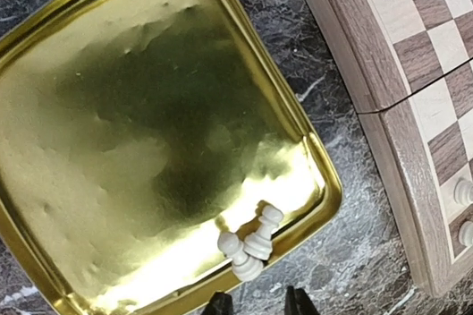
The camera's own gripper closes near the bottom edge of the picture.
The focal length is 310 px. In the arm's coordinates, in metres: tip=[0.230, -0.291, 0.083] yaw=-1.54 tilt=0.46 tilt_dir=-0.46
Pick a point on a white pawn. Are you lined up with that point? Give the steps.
White pawn: pixel (258, 241)
Going straight down, the gripper lands at: (234, 247)
Offset right in the image ≈ 0.013 m
Offset up in the image ≈ 0.002 m
Image right, in the arm's axes = (cos(yaw), sin(yaw)) = (cos(-1.54), sin(-1.54)) = (0.031, -1.000)
Image up, in the arm's axes = (-sin(yaw), cos(yaw)) = (1.000, 0.031)
Move = offset right × image right + offset up × image up = 0.013 × (0.031, -1.000) + 0.002 × (1.000, 0.031) = (0.002, -0.013) m
Target = tip + move = (0.230, -0.291) + (0.002, -0.013) = (0.232, -0.304) m
Length of the move = √(0.002² + (-0.013)²) = 0.013 m
Lined up (within 0.02 m)? 0.013 < 0.02, so yes
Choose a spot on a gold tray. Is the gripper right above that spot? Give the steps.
Gold tray: pixel (139, 121)
Going straight down, the gripper lands at: (234, 247)
Offset right in the image ≈ -0.045 m
Offset up in the image ≈ 0.062 m
Image right, in the arm's axes = (cos(yaw), sin(yaw)) = (cos(-1.54), sin(-1.54)) = (0.031, -1.000)
Image up, in the arm's axes = (-sin(yaw), cos(yaw)) = (1.000, 0.031)
Move = offset right × image right + offset up × image up = -0.045 × (0.031, -1.000) + 0.062 × (1.000, 0.031) = (0.061, 0.047) m
Target = tip + move = (0.230, -0.291) + (0.061, 0.047) = (0.291, -0.244) m
Length of the move = √(0.061² + 0.047²) = 0.077 m
Lined up (within 0.02 m)? 0.077 ≥ 0.02, so no
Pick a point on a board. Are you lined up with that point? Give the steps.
Board: pixel (430, 11)
Going straight down, the gripper lands at: (234, 247)
Offset right in the image ≈ 0.120 m
Offset up in the image ≈ 0.129 m
Image right, in the arm's axes = (cos(yaw), sin(yaw)) = (cos(-1.54), sin(-1.54)) = (0.031, -1.000)
Image up, in the arm's axes = (-sin(yaw), cos(yaw)) = (1.000, 0.031)
Move = offset right × image right + offset up × image up = 0.120 × (0.031, -1.000) + 0.129 × (1.000, 0.031) = (0.133, -0.116) m
Target = tip + move = (0.230, -0.291) + (0.133, -0.116) = (0.363, -0.407) m
Length of the move = √(0.133² + (-0.116)²) = 0.176 m
Lined up (within 0.02 m)? 0.176 ≥ 0.02, so no
